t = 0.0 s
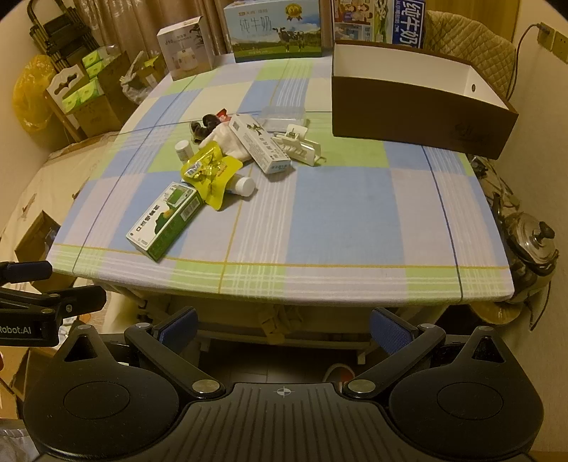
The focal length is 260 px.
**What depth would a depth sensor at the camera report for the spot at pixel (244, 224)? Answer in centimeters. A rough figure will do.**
36

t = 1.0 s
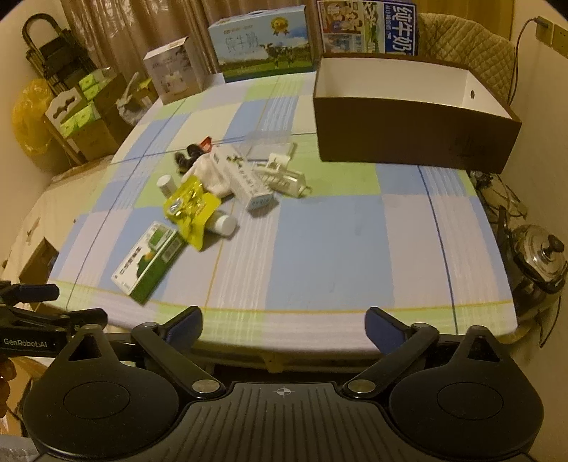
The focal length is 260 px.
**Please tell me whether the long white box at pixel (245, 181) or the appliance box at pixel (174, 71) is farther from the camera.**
appliance box

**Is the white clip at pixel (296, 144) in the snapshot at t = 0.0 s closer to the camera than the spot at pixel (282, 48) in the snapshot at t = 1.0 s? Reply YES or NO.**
YES

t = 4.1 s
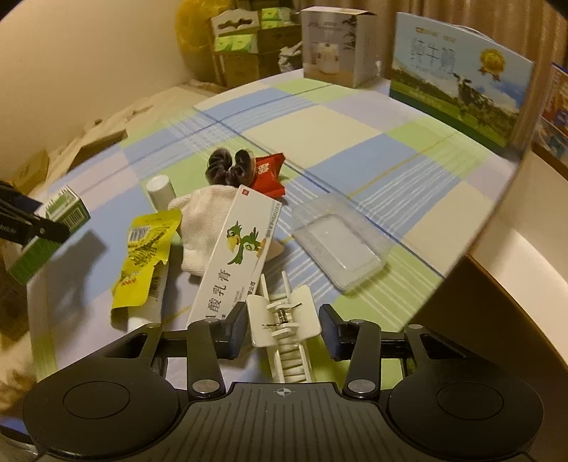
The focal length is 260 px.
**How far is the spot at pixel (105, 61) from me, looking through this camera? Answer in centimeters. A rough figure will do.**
103

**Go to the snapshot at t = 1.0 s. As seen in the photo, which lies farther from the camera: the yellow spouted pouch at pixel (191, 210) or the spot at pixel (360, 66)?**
spot at pixel (360, 66)

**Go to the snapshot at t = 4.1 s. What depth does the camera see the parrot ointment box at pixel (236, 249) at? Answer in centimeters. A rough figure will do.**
19

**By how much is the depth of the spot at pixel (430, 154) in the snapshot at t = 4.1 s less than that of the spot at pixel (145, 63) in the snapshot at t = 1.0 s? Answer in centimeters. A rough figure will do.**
23

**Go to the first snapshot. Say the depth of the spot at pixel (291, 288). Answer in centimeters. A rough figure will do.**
30

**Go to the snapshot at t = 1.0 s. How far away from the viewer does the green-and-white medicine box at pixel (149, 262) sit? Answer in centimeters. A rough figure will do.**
33

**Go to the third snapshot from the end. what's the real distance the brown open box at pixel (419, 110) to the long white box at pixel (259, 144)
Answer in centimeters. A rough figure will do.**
26

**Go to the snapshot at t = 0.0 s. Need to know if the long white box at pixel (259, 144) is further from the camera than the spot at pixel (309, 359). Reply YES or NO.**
NO

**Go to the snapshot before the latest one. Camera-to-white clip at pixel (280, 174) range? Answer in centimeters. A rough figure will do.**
37

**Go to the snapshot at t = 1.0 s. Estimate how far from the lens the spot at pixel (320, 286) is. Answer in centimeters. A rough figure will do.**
30

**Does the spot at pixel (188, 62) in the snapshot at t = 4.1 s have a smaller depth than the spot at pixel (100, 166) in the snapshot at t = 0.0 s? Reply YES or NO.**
NO

